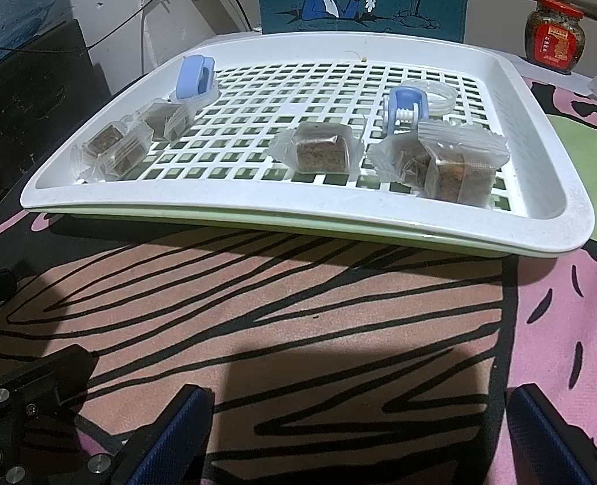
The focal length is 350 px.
Operator: What's the z-distance of the surface at (171, 191) from the camera, in cm?
Robot: 13.7
Operator: How far back from the lens is the surface at (412, 276), in cm?
Robot: 13.9
Operator: Find the distance between the surface at (382, 446) and the surface at (191, 403). (Unit: cm)
Robot: 6.1
Operator: I'd like the distance from the camera to the surface at (382, 446). (Unit: cm)
Robot: 9.5
Operator: Give me the depth of the surface at (344, 376). (Unit: cm)
Robot: 11.4
Operator: Do you think the surface at (394, 455) or the surface at (360, 195) is closer to the camera?
Robot: surface at (394, 455)
